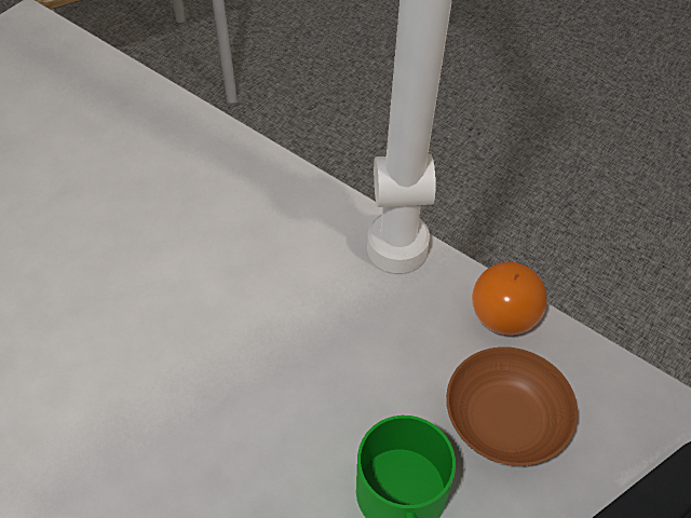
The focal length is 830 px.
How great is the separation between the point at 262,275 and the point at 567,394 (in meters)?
0.37

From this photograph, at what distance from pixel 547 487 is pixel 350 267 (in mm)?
334

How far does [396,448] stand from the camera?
0.85 meters

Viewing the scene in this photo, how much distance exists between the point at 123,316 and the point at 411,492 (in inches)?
15.07

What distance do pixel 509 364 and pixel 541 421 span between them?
0.223 feet

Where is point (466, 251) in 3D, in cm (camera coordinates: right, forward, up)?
(27.9, 190.2, 1.6)

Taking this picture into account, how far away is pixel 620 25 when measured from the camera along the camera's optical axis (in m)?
2.38

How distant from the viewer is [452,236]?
6.324 feet

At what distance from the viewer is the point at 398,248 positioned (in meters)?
0.96

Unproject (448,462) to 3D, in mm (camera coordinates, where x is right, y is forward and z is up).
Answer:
(98, 786, -193)

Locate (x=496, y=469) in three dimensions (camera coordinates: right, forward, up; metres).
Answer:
(0.153, 0.842, -0.214)

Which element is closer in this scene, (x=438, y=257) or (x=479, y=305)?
(x=479, y=305)

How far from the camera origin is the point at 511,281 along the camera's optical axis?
888mm

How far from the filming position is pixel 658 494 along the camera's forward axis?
818 mm

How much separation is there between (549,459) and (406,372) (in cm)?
17.7

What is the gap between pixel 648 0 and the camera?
2.45 meters

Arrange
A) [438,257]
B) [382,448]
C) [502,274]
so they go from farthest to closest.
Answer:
[438,257], [502,274], [382,448]

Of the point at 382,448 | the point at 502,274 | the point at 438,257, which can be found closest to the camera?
the point at 382,448

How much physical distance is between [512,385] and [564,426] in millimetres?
72

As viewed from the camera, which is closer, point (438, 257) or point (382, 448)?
point (382, 448)

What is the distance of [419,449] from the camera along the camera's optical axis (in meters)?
0.84

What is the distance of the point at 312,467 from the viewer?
0.84 metres
